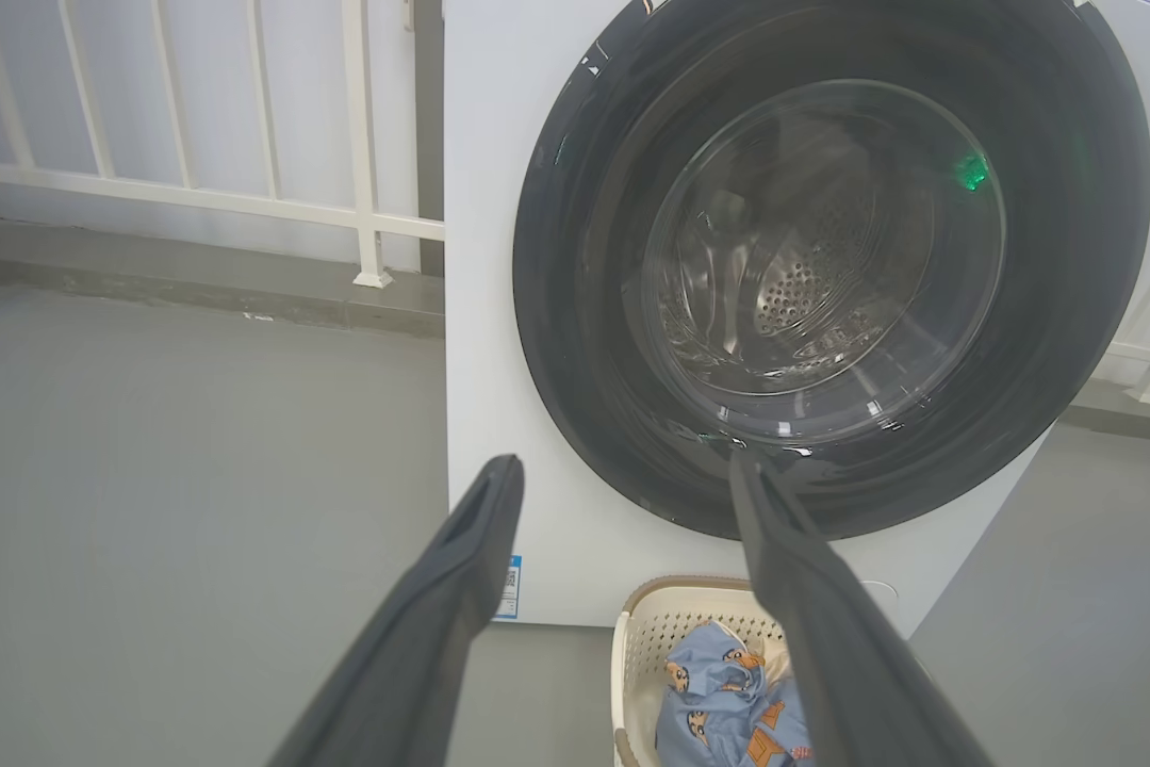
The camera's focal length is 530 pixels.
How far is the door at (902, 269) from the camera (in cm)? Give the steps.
Actual span ≈ 45.8 cm
Edges: (513, 269), (1138, 269)
Apparent span = 1138 - 513 = 625 px
Depth = focal length * actual span / apparent span = 530 * 45.8 / 625 = 38.8 cm
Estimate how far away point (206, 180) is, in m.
0.980
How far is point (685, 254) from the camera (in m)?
0.429
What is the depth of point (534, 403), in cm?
45.0
